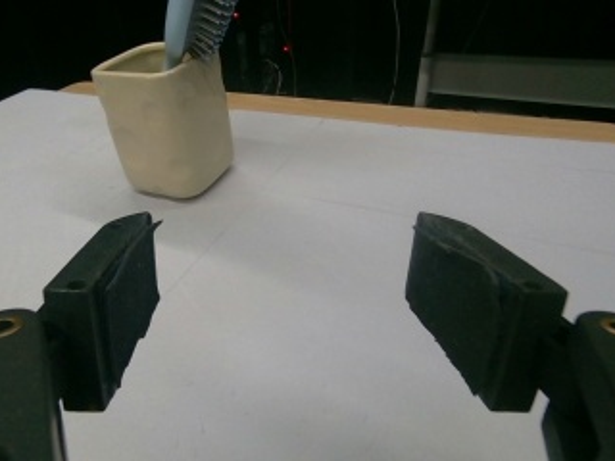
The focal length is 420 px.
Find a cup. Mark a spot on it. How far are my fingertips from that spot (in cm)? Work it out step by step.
Where the fingertips would meet: pixel (282, 254), depth ≈ 11.2 cm
Cup: pixel (164, 104), depth ≈ 29.6 cm
Forward = object depth - fingertip depth = 29.6 - 11.2 = 18.4 cm
Right of the fingertips ≈ -6.9 cm
Down from the fingertips ≈ -9.6 cm
Total distance = sqrt(forward^2 + right^2 + down^2) = sqrt(18.4^2 + (-6.9)^2 + (-9.6)^2) = 21.9 cm
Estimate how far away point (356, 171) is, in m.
0.358
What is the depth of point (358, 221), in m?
0.304
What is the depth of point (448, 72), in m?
1.504
